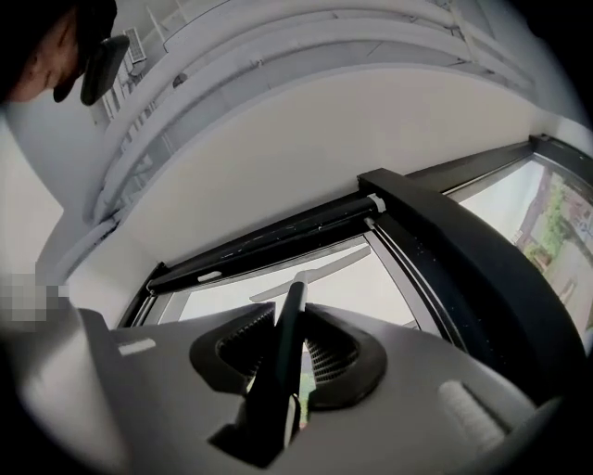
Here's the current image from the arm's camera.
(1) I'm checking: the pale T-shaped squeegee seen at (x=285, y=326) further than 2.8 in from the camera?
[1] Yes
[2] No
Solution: 1
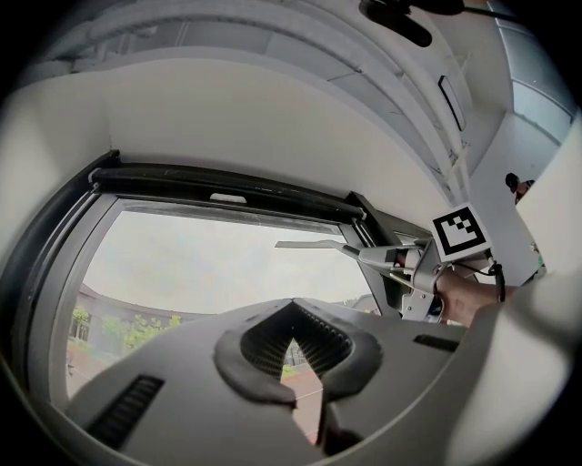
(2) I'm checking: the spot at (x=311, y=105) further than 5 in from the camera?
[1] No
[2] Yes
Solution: 2
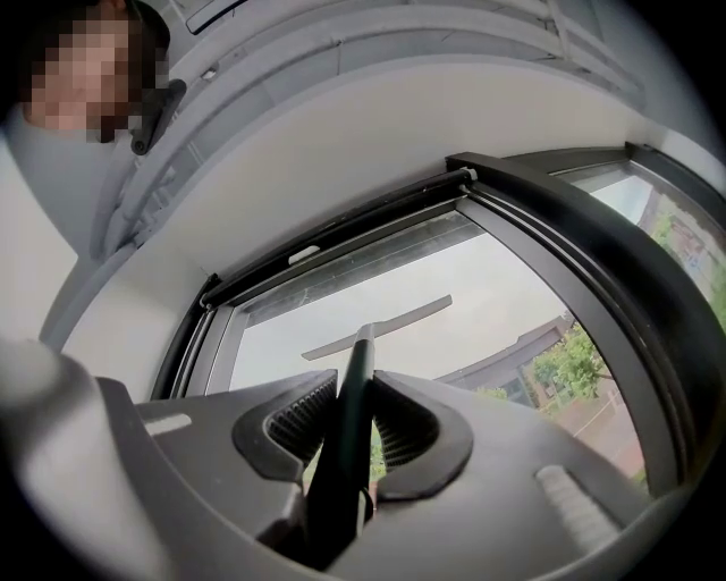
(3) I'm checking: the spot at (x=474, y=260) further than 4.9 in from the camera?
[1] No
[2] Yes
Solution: 2
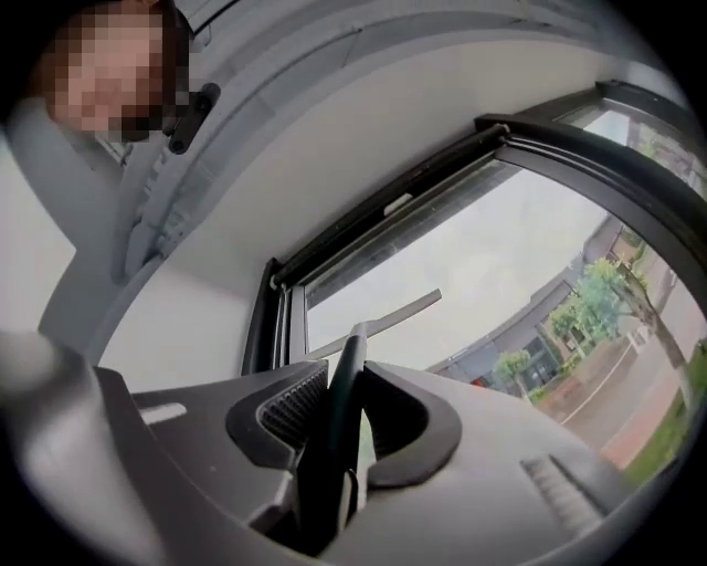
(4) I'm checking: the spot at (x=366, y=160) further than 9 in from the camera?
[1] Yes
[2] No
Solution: 1
